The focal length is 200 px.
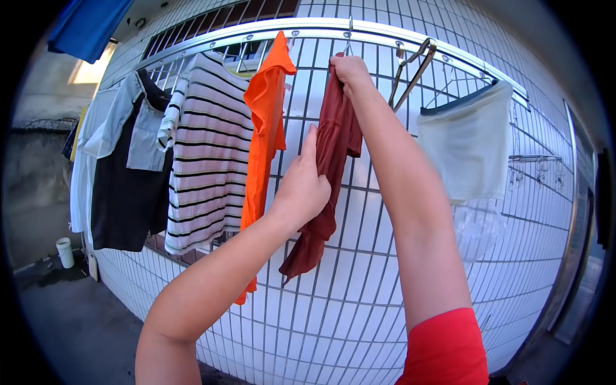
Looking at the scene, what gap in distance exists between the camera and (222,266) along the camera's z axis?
184mm

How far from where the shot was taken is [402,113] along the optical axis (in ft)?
2.310

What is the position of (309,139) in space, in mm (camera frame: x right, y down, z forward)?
(3, -85, 278)

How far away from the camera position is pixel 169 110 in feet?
0.920

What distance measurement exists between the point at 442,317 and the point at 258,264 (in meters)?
0.201

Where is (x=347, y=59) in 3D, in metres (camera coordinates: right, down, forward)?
(0.065, -0.227, 0.264)

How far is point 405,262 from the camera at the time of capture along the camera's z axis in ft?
0.665

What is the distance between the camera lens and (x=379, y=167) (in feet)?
0.806

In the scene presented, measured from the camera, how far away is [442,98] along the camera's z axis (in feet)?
2.134

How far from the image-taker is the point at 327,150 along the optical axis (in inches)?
11.44

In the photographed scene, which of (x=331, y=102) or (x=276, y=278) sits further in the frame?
(x=276, y=278)

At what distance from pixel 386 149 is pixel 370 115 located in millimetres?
57

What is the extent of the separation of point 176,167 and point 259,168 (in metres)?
0.197

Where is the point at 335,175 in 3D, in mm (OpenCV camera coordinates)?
(76, -62, 541)

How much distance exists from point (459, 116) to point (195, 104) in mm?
618

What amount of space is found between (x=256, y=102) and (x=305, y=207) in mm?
157

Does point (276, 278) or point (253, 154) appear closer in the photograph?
point (253, 154)

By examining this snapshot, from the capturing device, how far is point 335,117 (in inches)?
11.29

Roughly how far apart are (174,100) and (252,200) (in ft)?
0.841

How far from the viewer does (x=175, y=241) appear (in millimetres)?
361
